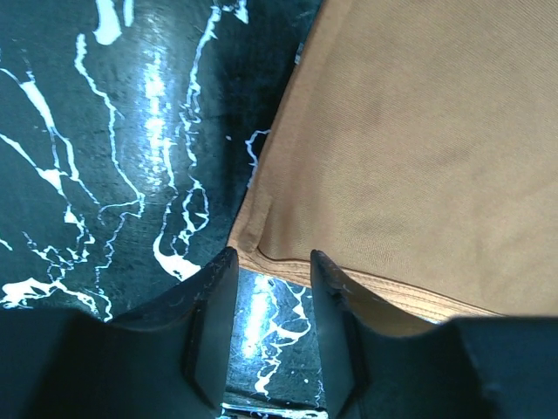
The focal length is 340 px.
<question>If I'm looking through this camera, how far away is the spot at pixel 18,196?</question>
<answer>14.4cm.</answer>
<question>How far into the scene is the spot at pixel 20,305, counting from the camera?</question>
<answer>17.8cm.</answer>
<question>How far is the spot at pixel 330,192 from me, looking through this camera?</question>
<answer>15.6cm.</answer>
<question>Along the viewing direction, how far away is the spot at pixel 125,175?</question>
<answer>14.3cm.</answer>
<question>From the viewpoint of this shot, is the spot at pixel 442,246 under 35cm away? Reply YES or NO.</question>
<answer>YES.</answer>
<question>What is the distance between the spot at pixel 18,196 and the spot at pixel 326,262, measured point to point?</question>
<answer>13.3cm.</answer>
